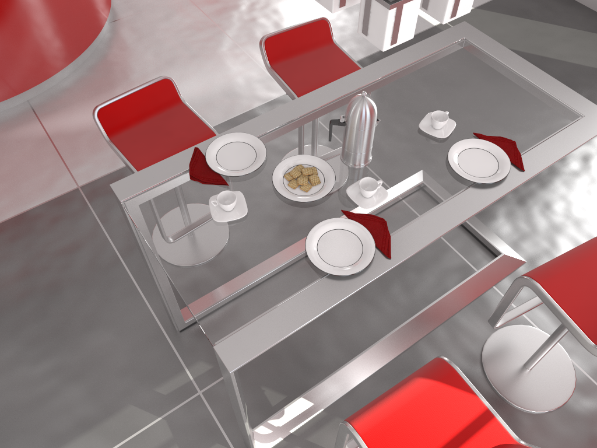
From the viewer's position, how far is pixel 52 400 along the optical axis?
7.59ft

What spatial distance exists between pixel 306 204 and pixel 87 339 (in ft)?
4.74

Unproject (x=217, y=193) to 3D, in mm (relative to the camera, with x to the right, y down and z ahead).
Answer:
(-270, -102, 1728)

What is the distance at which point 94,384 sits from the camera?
92.7 inches

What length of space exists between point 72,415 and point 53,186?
1.40 metres

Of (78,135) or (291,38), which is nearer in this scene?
(291,38)

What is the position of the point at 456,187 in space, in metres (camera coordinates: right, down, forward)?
(0.53, -0.12, 1.74)

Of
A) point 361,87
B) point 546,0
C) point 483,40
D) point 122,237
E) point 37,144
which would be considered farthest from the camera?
point 546,0

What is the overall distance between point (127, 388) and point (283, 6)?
10.5ft

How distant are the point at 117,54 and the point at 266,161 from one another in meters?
2.58

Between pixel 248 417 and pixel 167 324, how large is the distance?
32.0 inches

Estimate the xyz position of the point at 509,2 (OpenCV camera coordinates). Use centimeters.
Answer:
(173, -182, 425)

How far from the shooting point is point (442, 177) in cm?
177

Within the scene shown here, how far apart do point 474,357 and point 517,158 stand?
3.47ft

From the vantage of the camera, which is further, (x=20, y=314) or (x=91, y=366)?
(x=20, y=314)

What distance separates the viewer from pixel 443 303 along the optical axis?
2560 mm

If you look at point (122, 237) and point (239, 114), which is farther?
point (239, 114)

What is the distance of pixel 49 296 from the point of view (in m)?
2.63

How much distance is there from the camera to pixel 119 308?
258 centimetres

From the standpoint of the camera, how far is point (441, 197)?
1.72 metres

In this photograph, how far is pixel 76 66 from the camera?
3.72 metres

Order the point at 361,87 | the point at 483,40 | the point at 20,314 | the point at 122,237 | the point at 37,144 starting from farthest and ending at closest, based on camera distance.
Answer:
the point at 37,144
the point at 122,237
the point at 20,314
the point at 483,40
the point at 361,87

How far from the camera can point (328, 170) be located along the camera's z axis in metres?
1.77
